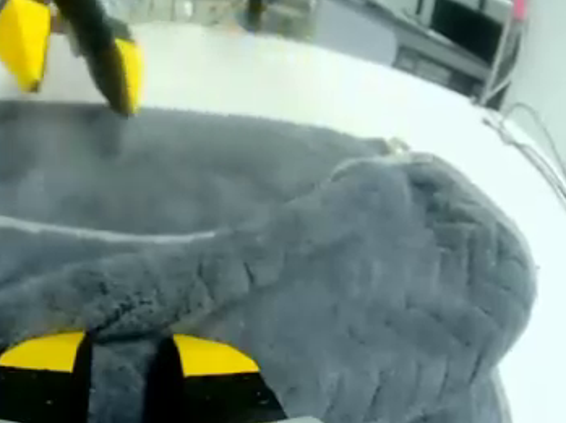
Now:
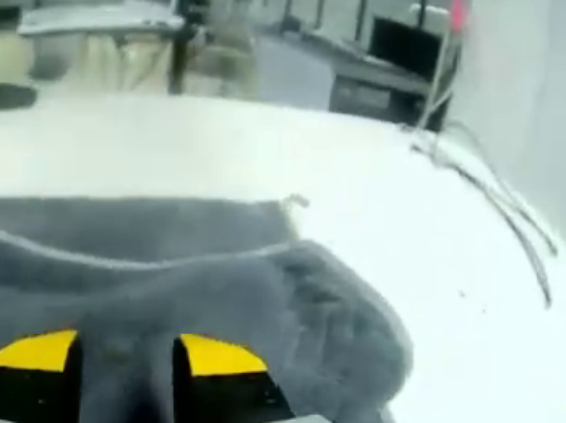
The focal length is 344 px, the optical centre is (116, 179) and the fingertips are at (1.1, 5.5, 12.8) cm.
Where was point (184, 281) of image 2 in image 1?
[317, 193]
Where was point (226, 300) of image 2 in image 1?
[361, 213]
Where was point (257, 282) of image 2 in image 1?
[388, 195]
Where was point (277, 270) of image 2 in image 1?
[407, 184]
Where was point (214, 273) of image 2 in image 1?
[350, 181]
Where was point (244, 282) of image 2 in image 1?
[376, 194]
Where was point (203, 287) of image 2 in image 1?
[339, 198]
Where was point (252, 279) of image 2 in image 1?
[384, 191]
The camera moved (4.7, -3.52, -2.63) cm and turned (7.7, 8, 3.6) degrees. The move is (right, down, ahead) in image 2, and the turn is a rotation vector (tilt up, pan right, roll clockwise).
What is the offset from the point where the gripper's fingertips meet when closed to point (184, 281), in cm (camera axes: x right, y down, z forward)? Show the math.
Same point in image 1: (317, 193)
Lens distortion: too large to triangulate
Depth by eye ≈ 20.0 cm
Right of the camera ≈ 4.1 cm
Down from the camera ≈ 6.2 cm
Offset = (right, down, depth) - fingertips = (4.1, 6.2, 20.0) - (1.1, 5.5, 12.8) = (3.0, 0.7, 7.2) cm
Would closing now pinch that exact spot? no
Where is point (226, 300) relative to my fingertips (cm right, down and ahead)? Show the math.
Same point in image 1: (361, 213)
Lens distortion: too large to triangulate
Depth by eye ≈ 18.8 cm
Right of the camera ≈ 6.5 cm
Down from the camera ≈ 7.2 cm
Offset = (right, down, depth) - fingertips = (6.5, 7.2, 18.8) - (1.1, 5.5, 12.8) = (5.4, 1.7, 6.0) cm
Would closing now pinch that exact spot? no
